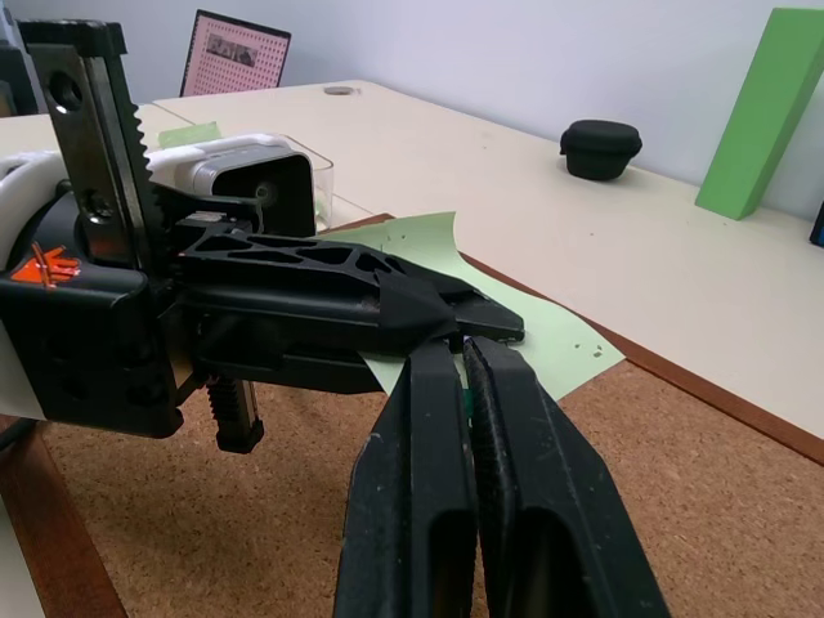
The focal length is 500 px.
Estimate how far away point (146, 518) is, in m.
0.175
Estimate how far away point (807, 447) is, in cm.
23.6
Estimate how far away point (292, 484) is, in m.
0.195
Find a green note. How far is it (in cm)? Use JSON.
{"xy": [788, 63], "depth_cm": 39.2}
